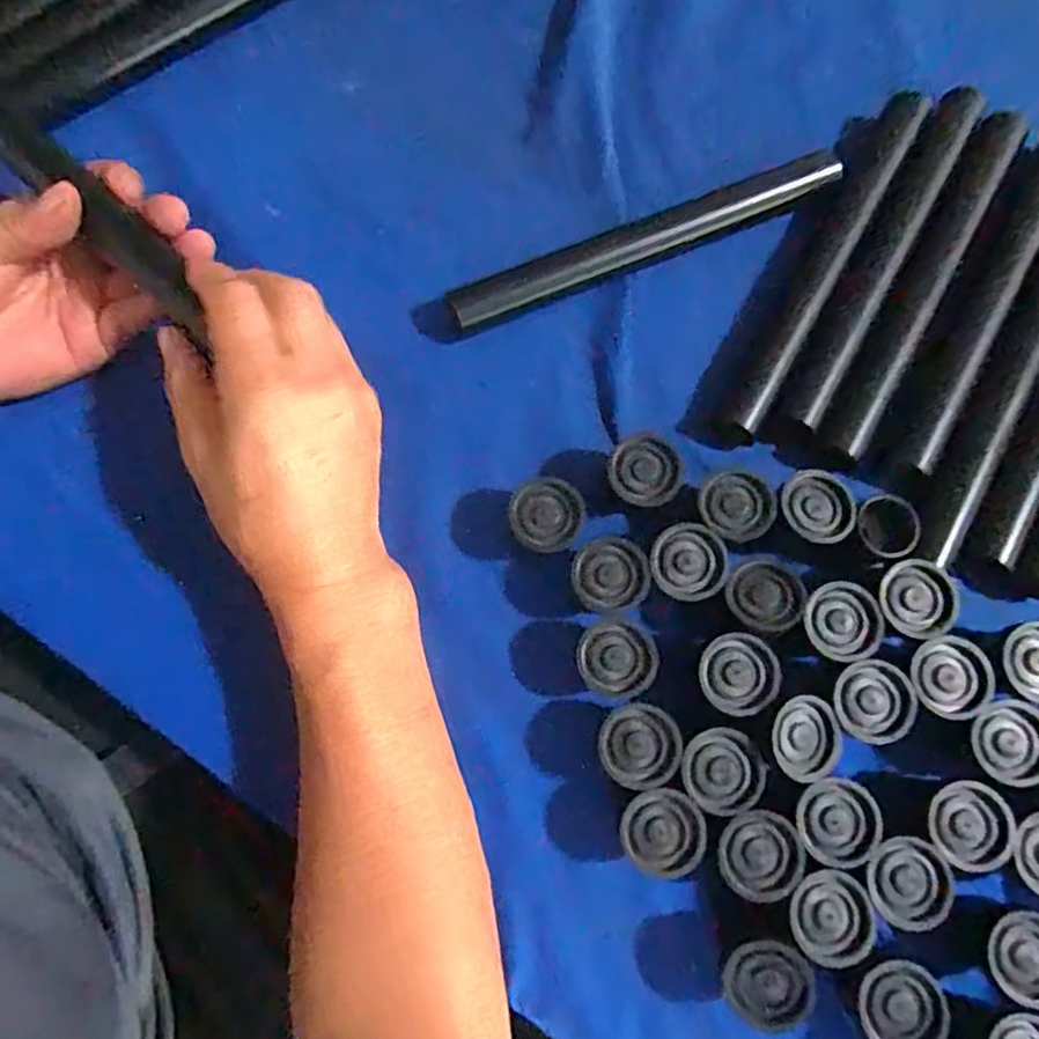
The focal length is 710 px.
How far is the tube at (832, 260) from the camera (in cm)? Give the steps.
Edges: (913, 91), (731, 431)
Actual span ≈ 20.5 cm
Span in the image = sqrt((913 - 731)^2 + (431 - 91)^2) = 386 px
Depth = focal length * actual span / span in the image = 710 * 20.5 / 386 = 37.7 cm
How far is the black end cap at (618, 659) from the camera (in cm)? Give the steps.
Edges: (576, 659), (659, 659)
Actual span ≈ 3.9 cm
Span in the image = 659 - 576 = 83 px
Depth = focal length * actual span / span in the image = 710 * 3.9 / 83 = 33.4 cm
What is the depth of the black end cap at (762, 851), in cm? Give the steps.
Edges: (761, 809), (761, 904)
Actual span ≈ 4.1 cm
Span in the image = 904 - 809 = 95 px
Depth = focal length * actual span / span in the image = 710 * 4.1 / 95 = 30.6 cm
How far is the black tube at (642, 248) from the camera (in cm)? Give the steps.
Edges: (450, 315), (841, 161)
Actual span ≈ 22.7 cm
Span in the image = sqrt((841 - 450)^2 + (315 - 161)^2) = 420 px
Depth = focal length * actual span / span in the image = 710 * 22.7 / 420 = 38.4 cm
